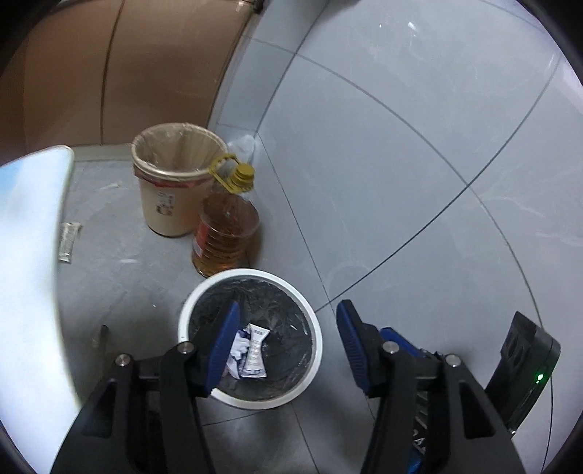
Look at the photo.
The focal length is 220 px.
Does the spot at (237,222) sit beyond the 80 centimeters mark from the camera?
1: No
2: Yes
1
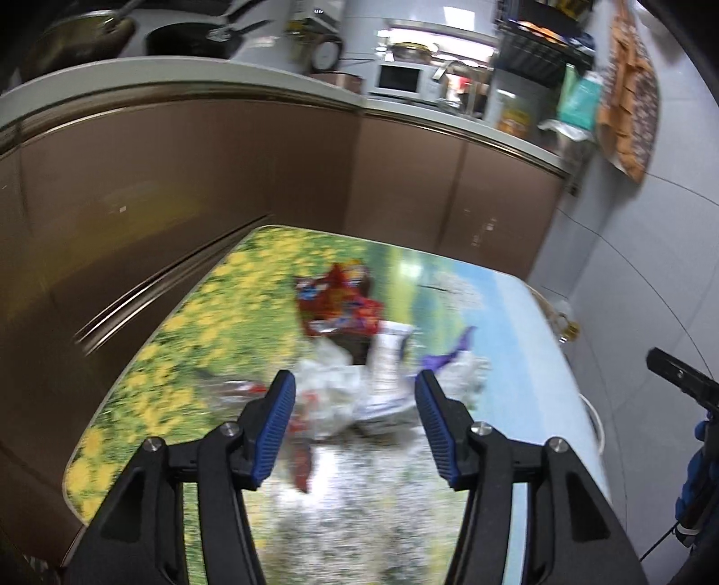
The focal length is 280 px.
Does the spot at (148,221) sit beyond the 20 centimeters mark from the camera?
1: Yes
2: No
1
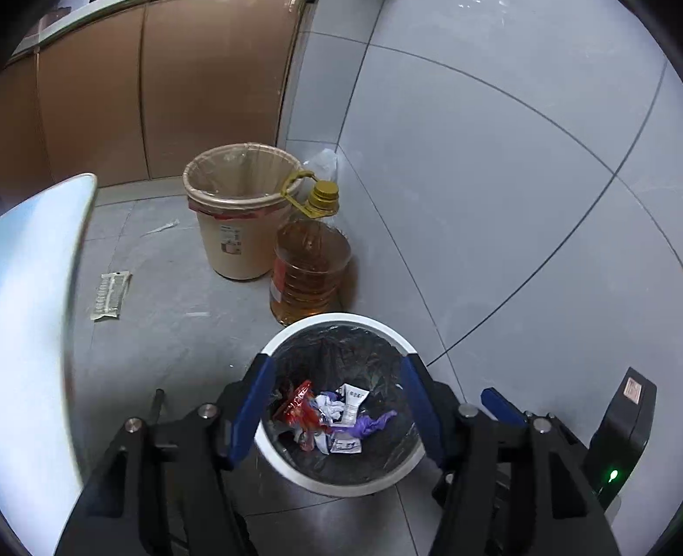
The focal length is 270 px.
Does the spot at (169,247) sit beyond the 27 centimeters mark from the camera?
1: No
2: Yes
2
